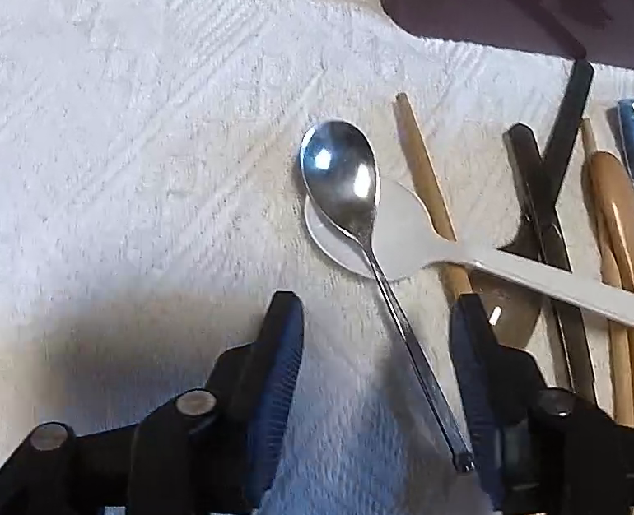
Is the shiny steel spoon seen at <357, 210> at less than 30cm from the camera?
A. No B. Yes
B
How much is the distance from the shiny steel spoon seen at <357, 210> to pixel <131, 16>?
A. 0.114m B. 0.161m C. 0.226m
A
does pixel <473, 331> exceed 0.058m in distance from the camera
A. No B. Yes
B
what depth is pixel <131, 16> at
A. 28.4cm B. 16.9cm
B
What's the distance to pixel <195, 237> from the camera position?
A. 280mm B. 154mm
B
